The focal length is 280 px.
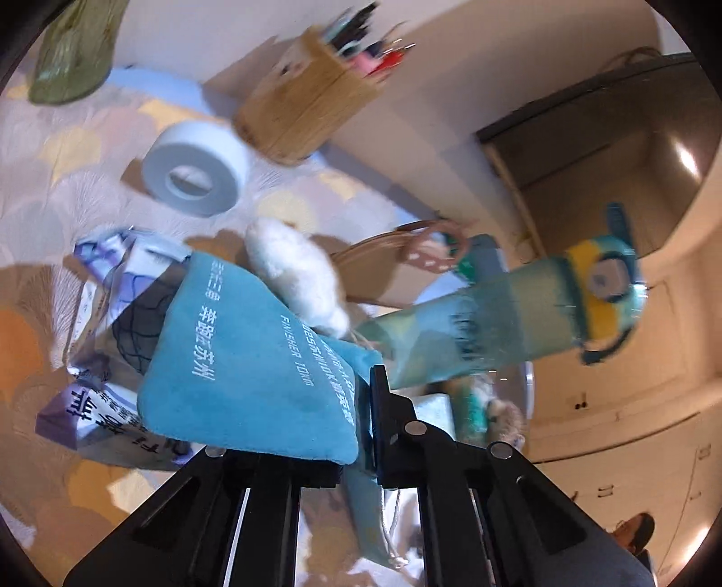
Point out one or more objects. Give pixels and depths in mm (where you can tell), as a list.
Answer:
- white fluffy plush (298, 276): 114 mm
- teal plush pouch (253, 361): 72 mm
- crumpled purple-and-white printed packet (104, 325)

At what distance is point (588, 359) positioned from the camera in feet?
0.411

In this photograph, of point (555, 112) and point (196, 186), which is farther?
point (555, 112)

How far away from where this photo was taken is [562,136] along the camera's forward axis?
19.1 centimetres

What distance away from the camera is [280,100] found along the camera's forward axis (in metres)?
0.170

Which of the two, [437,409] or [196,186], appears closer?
[196,186]

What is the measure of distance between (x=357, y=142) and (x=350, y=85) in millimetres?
164

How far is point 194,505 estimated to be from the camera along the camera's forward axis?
0.044 meters

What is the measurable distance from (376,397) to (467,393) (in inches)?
6.46

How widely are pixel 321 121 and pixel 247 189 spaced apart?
0.082 meters

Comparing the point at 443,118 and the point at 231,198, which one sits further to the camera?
the point at 443,118

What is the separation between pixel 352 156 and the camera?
33.7 centimetres

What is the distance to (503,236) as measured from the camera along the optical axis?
1.955 feet

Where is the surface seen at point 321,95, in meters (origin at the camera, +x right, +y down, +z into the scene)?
(-0.028, -0.155, 0.164)

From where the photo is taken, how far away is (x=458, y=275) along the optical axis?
0.465 meters

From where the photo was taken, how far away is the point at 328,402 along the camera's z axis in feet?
0.260

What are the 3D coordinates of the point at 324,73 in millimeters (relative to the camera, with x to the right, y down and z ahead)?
(-24, -164, 148)

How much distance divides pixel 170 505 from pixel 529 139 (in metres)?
0.340
